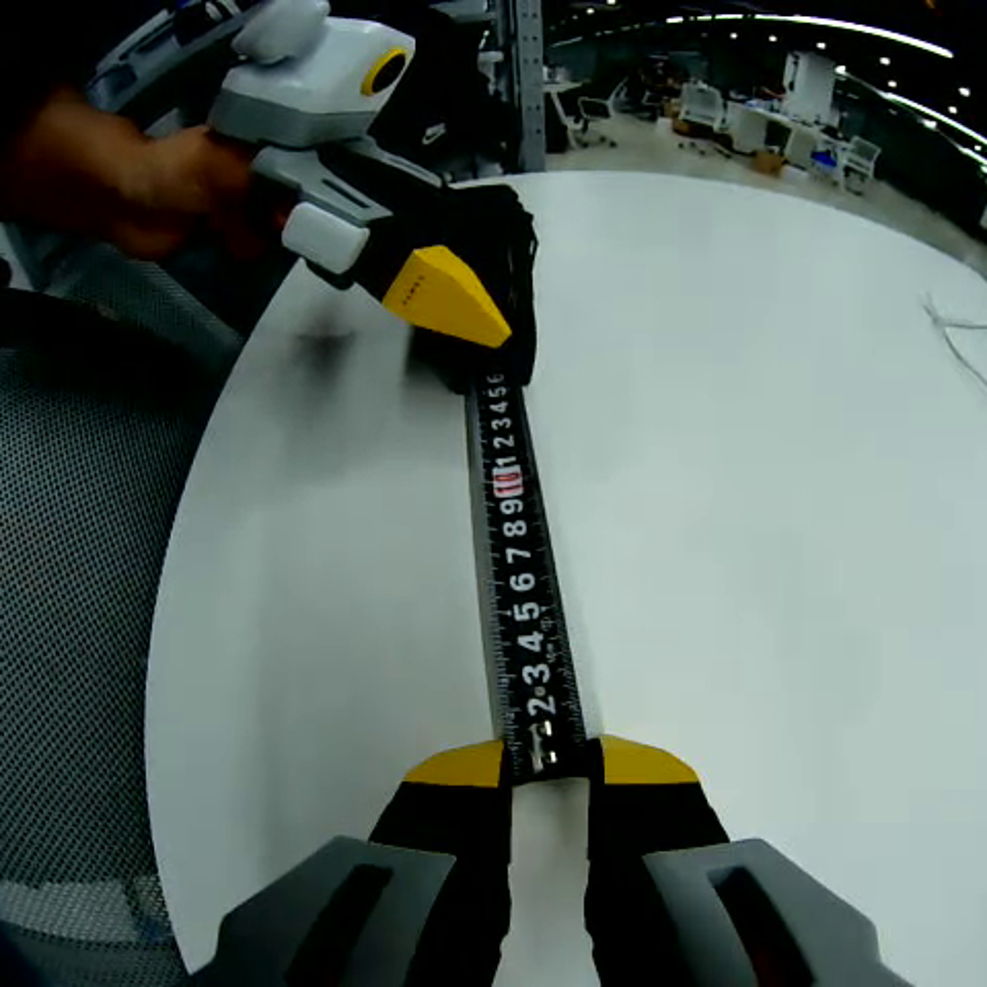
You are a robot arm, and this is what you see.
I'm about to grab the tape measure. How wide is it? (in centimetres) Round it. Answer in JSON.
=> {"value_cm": 2}
